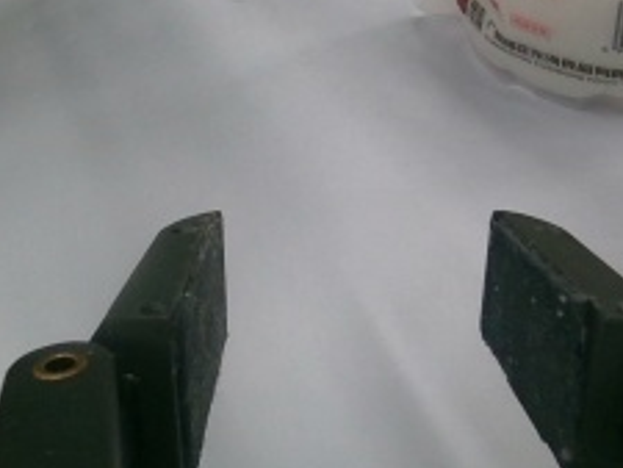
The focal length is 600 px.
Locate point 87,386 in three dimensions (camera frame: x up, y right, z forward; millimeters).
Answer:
(-16, -24, 64)

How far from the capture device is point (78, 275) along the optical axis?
0.703ft

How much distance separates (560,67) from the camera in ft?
0.59

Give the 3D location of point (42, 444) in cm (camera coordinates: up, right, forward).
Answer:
(-2.0, -2.5, 5.6)

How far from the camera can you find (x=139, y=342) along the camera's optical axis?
0.07 meters

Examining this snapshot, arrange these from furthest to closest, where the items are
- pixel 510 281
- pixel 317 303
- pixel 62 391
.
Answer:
pixel 317 303 > pixel 510 281 > pixel 62 391

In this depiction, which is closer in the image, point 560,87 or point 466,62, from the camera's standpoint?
point 560,87

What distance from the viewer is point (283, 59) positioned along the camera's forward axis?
0.798ft

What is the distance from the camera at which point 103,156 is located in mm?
241

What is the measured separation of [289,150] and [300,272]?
0.05m

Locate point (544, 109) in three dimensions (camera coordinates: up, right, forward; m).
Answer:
(0.042, 0.078, 0.202)

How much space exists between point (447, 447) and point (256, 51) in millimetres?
171

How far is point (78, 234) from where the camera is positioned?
0.22 metres

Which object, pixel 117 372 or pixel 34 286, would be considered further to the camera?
pixel 34 286

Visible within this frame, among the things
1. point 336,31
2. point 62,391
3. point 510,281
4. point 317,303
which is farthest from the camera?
point 336,31

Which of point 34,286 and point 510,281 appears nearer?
point 510,281

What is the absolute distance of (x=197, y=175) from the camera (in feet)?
0.73

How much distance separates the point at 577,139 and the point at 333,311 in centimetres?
9.6

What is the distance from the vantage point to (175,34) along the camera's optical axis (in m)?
0.27

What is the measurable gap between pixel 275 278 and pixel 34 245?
0.10 m

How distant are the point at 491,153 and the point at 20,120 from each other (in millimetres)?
201

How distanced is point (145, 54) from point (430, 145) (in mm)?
139

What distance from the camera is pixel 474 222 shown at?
0.614 feet
